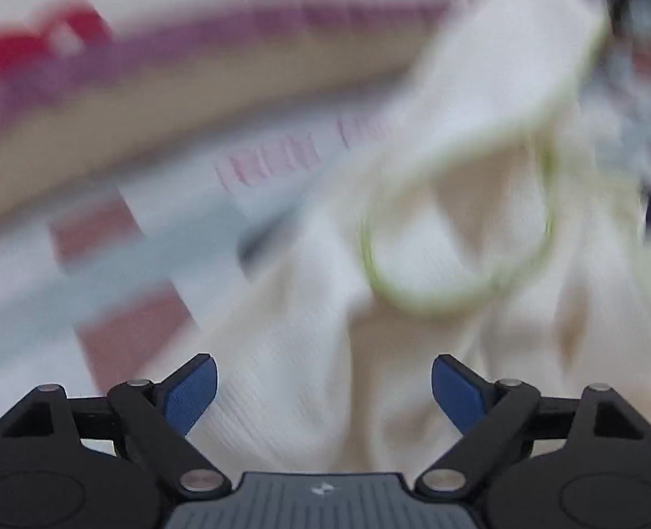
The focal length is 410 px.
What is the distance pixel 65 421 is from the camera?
0.238 ft

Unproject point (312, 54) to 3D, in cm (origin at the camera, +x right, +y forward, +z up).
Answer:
(-1.4, 41.6, 23.1)

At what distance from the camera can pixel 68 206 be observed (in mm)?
313

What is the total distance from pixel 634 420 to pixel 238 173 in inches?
12.96

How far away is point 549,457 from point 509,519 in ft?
0.058

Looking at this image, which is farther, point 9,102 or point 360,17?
point 360,17

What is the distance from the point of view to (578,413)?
0.246 ft

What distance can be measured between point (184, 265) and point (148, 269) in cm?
2.5

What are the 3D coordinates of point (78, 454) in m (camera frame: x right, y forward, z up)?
(-0.045, 0.060, -0.035)

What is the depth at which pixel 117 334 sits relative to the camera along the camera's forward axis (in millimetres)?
220

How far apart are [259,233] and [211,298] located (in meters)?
0.065

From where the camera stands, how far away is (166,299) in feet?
0.794

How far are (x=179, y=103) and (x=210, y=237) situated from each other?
0.548ft

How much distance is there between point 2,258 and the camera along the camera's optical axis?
10.40 inches

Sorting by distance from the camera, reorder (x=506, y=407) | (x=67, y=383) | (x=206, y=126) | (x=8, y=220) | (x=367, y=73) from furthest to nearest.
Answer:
(x=367, y=73), (x=206, y=126), (x=8, y=220), (x=67, y=383), (x=506, y=407)

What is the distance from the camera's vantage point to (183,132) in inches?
15.07

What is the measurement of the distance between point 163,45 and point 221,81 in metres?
0.075

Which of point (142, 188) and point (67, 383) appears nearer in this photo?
point (67, 383)

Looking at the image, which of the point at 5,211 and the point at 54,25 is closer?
the point at 54,25

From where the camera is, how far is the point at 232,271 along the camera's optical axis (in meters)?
0.261

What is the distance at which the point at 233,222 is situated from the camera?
0.974 feet

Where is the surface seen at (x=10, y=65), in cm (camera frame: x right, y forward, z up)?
(-25.4, 23.5, 16.3)

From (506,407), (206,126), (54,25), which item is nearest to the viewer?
(506,407)
